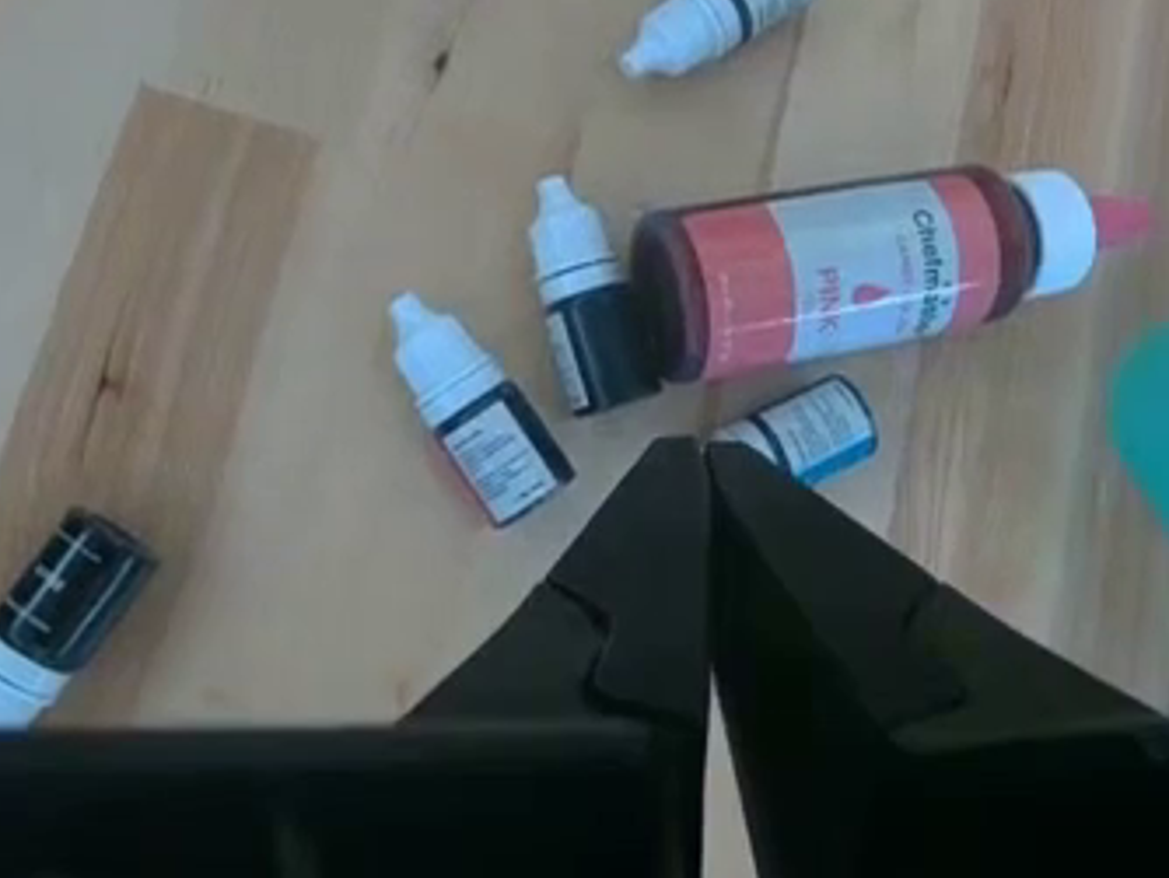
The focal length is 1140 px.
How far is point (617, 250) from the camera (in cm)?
24.6
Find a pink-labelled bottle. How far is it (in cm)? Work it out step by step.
Location: (785, 278)
Edge pixels: (882, 181), (906, 340)
Apparent size = sqrt((906 - 882)^2 + (340 - 181)^2) = 161 px
Real size ≈ 3.2 cm
Depth = focal length * real size / apparent size = 1140 * 3.2 / 161 = 22.7 cm
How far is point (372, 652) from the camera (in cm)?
22.1
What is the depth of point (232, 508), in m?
0.219
